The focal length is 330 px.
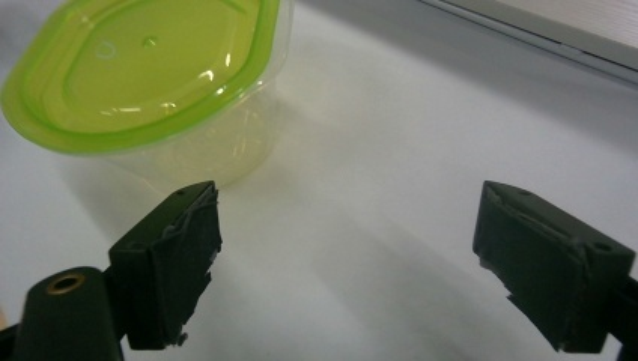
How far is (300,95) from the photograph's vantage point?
0.180 m

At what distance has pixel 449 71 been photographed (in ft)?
0.566

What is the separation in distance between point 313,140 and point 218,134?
51mm

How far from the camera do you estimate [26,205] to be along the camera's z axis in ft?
0.560

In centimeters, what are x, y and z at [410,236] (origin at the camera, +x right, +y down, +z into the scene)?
(3.8, 2.3, 13.5)

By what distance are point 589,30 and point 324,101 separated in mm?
130

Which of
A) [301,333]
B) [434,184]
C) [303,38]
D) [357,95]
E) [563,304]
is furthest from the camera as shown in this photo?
[303,38]

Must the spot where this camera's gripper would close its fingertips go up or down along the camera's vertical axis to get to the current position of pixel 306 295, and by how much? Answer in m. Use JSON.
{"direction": "down", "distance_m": 0.039}

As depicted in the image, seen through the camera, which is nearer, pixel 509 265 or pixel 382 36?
pixel 509 265

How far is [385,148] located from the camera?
0.156 metres

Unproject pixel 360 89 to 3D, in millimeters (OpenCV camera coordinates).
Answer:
(23, -49, 176)

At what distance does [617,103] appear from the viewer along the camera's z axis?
149 mm

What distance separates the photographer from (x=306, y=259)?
137 millimetres

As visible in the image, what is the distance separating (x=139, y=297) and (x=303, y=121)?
12.3 centimetres

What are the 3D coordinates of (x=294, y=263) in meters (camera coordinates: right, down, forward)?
(-0.010, 0.035, 0.137)

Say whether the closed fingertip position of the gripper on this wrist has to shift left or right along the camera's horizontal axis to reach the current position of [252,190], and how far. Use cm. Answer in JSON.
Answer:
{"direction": "left", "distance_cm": 4.0}

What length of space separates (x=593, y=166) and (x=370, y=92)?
0.104 metres

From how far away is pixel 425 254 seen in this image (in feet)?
0.429

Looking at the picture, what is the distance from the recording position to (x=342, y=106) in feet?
0.565

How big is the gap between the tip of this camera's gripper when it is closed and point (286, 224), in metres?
0.042

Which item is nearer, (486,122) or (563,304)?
(563,304)

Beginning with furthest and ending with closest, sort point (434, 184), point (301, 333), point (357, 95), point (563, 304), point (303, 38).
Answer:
point (303, 38) > point (357, 95) > point (434, 184) > point (301, 333) > point (563, 304)

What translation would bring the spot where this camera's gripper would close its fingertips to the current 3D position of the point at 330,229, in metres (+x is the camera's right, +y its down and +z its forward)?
(-0.004, 0.015, 0.029)

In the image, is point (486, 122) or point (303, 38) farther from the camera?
point (303, 38)

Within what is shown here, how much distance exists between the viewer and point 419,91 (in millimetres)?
170

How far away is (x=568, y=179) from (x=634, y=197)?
0.075 ft

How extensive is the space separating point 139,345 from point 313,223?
0.086 metres
